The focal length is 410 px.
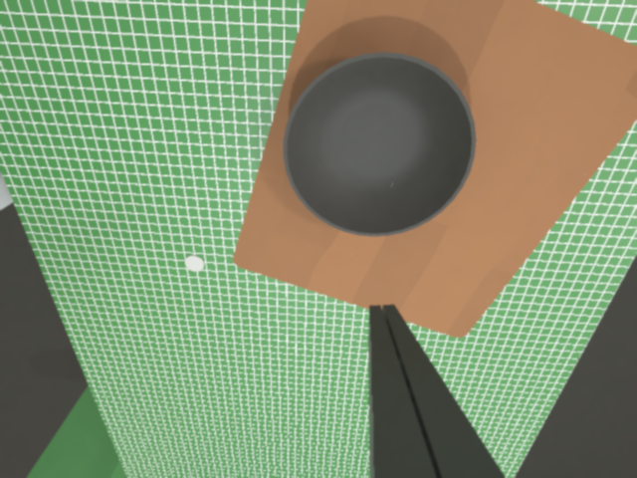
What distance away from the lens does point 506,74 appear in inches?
12.00

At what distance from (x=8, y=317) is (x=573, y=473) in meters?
2.885

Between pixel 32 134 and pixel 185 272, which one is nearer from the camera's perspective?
pixel 32 134

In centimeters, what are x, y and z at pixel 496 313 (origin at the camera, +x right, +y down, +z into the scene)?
(18.8, 7.8, 42.9)

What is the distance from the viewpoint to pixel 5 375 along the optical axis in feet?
6.760

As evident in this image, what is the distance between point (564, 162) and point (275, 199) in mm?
250

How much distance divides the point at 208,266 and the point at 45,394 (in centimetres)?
228.4

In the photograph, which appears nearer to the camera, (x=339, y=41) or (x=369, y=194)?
(x=339, y=41)

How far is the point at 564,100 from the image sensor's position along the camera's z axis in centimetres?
31.1

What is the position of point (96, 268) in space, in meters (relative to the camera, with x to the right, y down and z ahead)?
(-0.241, 0.032, 0.440)

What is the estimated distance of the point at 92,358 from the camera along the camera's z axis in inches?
20.48

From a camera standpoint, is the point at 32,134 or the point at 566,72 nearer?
the point at 566,72

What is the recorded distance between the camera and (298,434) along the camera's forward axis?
57.3 cm

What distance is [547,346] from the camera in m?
0.447

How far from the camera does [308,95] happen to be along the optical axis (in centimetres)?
28.9

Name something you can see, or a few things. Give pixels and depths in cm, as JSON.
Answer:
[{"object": "bowl", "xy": [379, 144], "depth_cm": 33.7}, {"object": "coin", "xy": [194, 263], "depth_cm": 42.3}]

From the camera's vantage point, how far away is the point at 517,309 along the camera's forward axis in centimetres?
42.4

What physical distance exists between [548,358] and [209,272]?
389 mm
